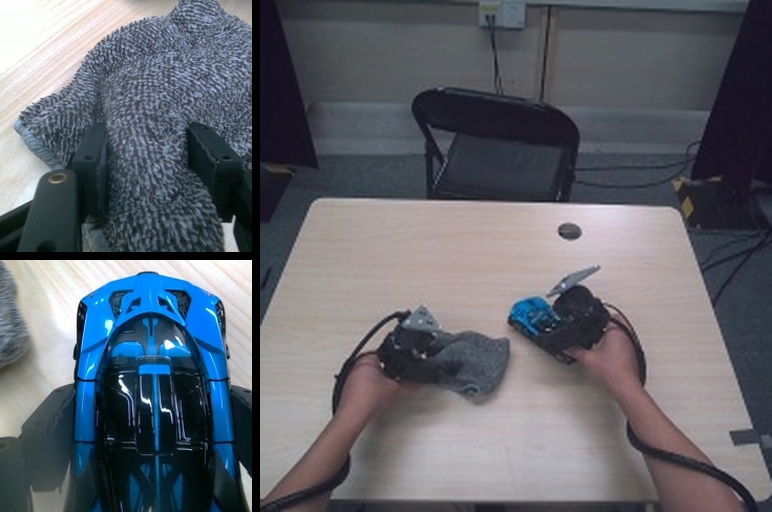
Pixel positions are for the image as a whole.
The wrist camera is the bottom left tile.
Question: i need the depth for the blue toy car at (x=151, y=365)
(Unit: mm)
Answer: 81 millimeters

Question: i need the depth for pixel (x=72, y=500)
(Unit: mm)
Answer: 74 millimeters

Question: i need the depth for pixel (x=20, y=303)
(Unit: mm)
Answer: 151 millimeters

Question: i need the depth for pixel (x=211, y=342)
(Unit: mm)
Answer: 84 millimeters

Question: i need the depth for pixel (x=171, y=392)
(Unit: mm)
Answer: 78 millimeters

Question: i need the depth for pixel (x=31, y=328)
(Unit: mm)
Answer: 144 millimeters

